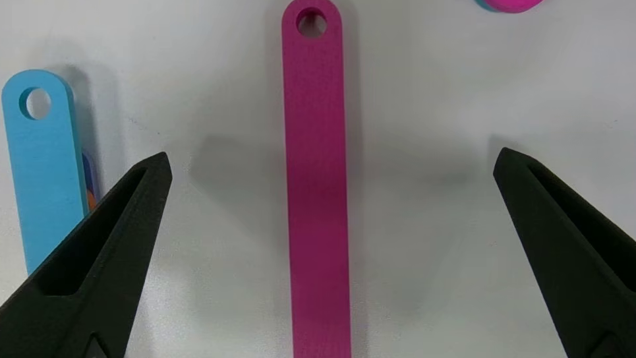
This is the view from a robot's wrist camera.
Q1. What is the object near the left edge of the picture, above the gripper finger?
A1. It is a flat light blue bar with a rounded end and a round hole.

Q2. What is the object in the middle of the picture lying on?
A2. On a pale, whitish surface

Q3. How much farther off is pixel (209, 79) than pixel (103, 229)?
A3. 3.8 cm

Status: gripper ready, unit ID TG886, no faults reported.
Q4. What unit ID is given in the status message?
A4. The unit ID is TG886.

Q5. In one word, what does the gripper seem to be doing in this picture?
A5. Grasping

